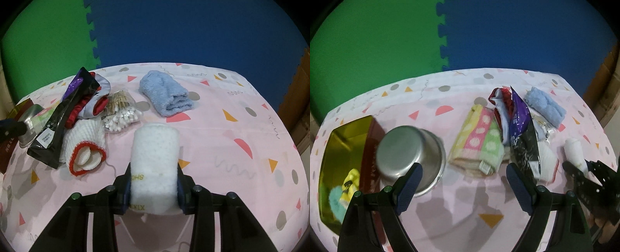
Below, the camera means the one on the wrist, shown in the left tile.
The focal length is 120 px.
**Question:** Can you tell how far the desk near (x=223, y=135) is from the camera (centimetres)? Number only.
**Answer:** 15.2

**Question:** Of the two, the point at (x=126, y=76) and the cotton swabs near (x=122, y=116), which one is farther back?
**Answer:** point at (x=126, y=76)

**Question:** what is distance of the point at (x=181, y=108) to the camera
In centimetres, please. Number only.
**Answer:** 18.0

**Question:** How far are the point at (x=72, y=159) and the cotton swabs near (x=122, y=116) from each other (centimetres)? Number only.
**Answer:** 8.3

